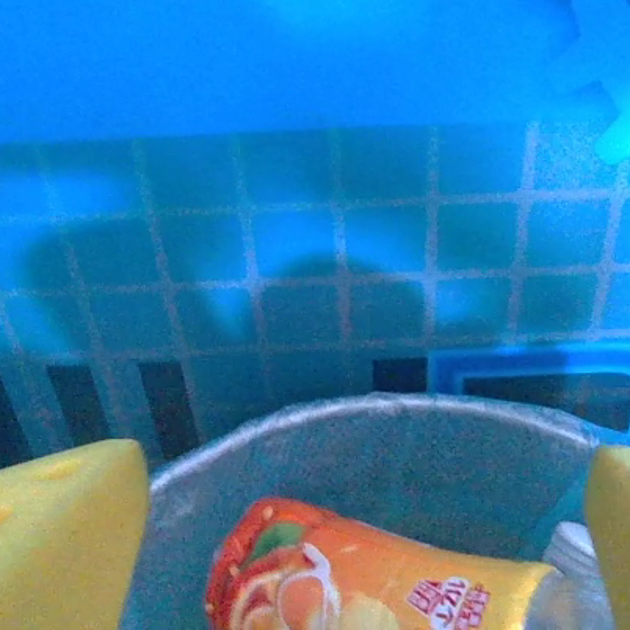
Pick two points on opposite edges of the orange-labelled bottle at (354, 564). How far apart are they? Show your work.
Real size: about 12.3 cm
Edges: (213, 564), (544, 564)
Size in the image = 544 - 213 = 331 px
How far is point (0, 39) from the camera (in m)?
0.21
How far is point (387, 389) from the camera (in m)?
0.29
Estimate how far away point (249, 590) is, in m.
0.22
